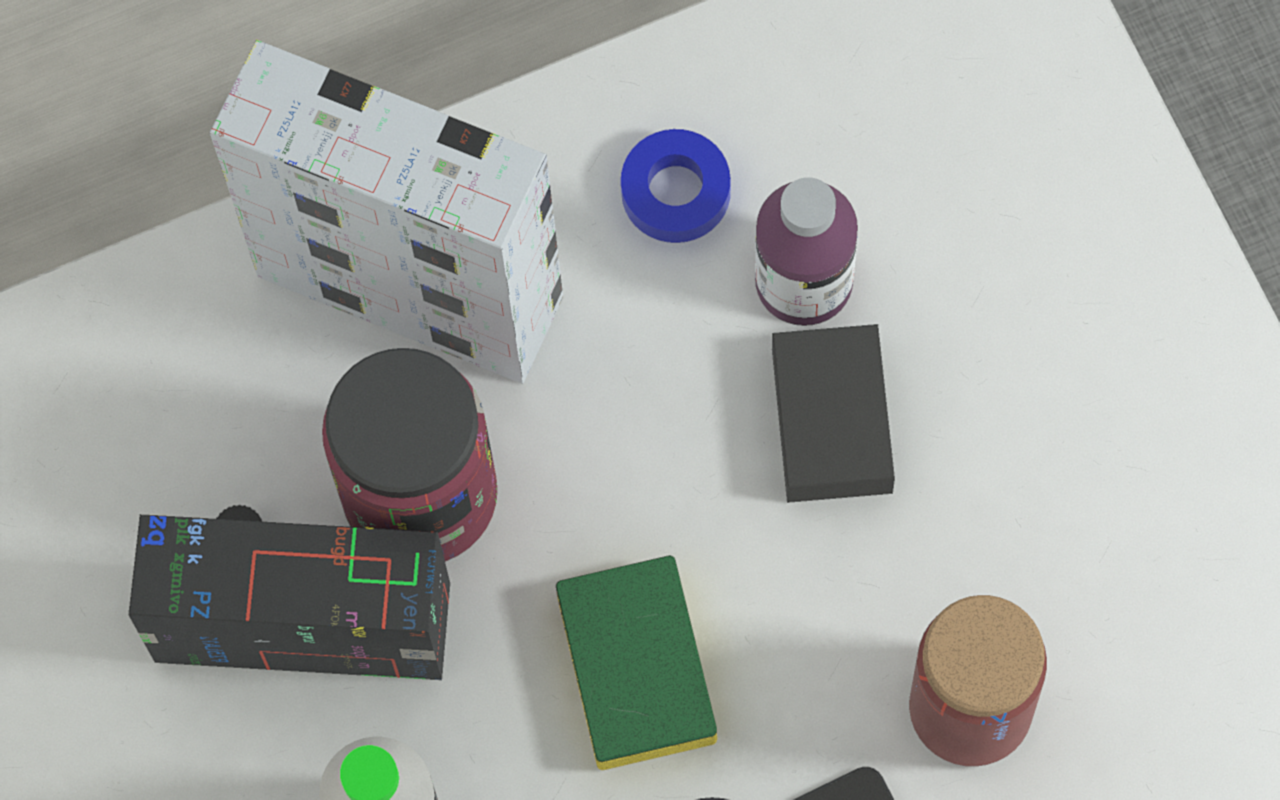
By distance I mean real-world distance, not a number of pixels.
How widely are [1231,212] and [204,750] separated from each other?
1369mm

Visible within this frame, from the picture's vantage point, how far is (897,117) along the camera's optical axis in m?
2.295

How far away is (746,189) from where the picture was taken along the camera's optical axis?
2.283 m

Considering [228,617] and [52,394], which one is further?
[52,394]

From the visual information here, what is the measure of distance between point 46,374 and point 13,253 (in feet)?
1.064

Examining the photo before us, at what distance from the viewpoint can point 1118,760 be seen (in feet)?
7.124

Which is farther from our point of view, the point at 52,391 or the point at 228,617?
the point at 52,391

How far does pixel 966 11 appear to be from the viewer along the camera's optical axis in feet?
7.598

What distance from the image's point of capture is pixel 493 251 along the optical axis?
6.716ft

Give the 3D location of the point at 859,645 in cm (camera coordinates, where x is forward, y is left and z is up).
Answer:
(219.5, -12.3, -13.8)

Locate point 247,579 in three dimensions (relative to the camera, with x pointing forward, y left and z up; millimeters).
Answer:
(2107, 211, -97)

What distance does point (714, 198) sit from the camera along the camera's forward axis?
2261 mm

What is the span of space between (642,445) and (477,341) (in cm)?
11.4

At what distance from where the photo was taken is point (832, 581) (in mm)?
2207

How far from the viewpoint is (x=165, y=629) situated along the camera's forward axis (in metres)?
2.127

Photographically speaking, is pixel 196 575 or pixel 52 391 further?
pixel 52 391

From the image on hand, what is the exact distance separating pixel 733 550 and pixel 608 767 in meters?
0.145
